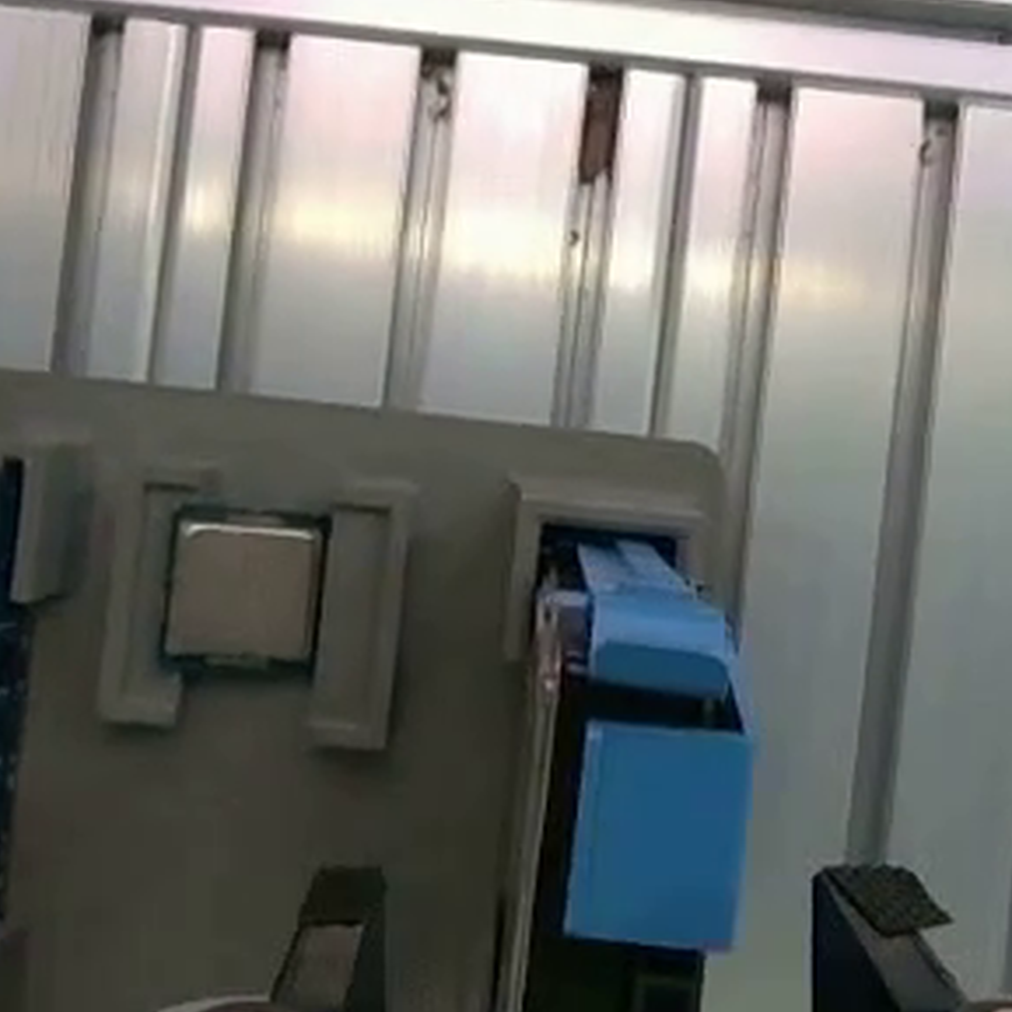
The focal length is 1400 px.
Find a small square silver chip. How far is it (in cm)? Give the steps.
Position in the image: (246, 593)
Edges: (237, 668), (251, 515)
Size in the image = sqrt((251 - 237)^2 + (668 - 515)^2) = 154 px
Physical size ≈ 3.4 cm
Distance = focal length * physical size / size in the image = 1400 * 3.4 / 154 = 30.9 cm
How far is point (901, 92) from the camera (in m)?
0.33
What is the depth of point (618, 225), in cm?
32.9
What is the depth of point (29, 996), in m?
0.32
